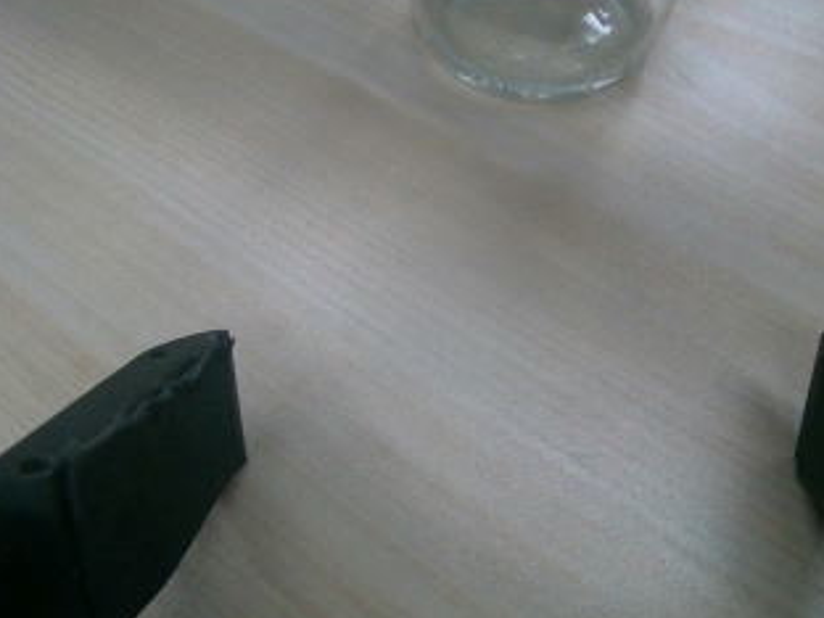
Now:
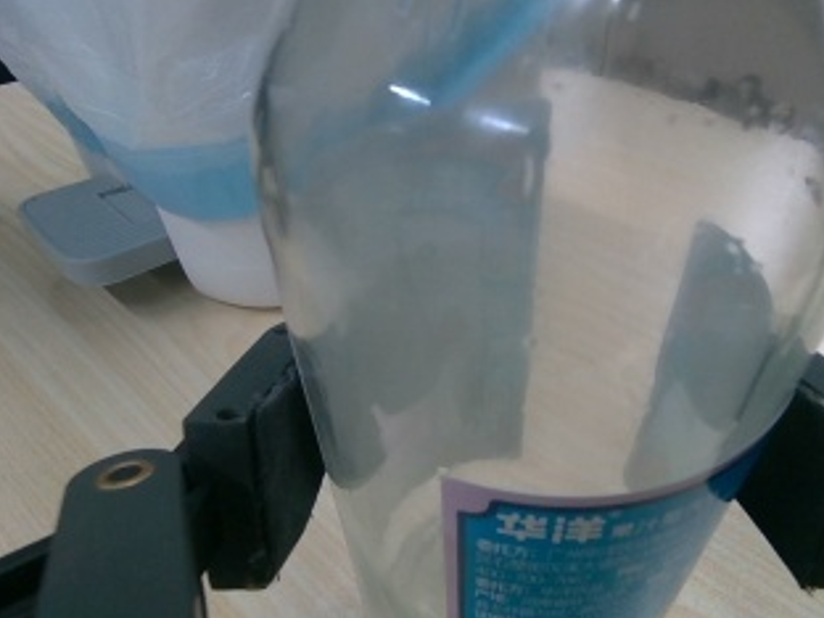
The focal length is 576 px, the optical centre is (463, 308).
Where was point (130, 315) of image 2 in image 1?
out of view
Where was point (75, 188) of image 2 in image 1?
out of view
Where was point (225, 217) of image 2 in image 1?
out of view
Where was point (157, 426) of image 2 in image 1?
out of view
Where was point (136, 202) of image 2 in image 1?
out of view
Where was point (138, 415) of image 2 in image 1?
out of view
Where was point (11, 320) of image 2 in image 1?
out of view
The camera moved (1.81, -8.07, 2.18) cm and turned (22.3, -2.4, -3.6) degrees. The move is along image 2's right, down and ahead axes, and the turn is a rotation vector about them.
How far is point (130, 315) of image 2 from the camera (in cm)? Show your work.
Match in image 1: out of view, so can't triangulate
Estimated depth ~ 22.0 cm
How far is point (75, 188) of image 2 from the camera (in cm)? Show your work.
Match in image 1: out of view, so can't triangulate
Estimated depth ~ 23.2 cm
